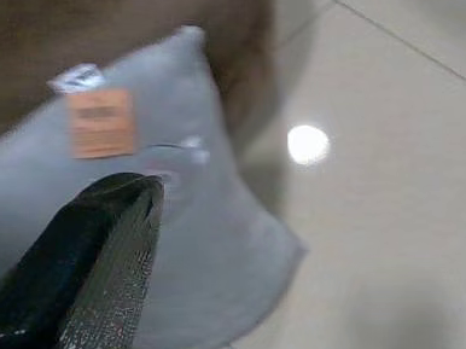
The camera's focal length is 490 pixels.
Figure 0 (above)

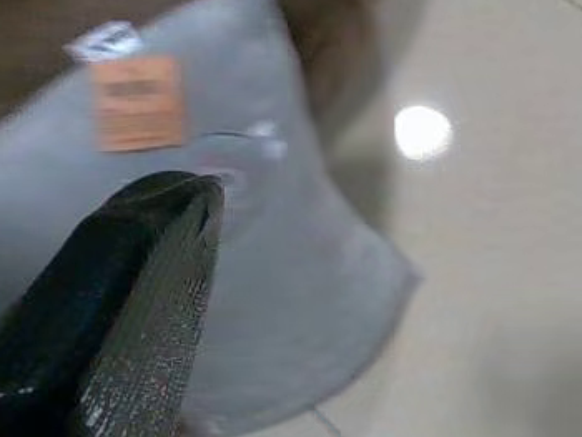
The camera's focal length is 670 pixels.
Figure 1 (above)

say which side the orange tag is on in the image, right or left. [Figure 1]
Left
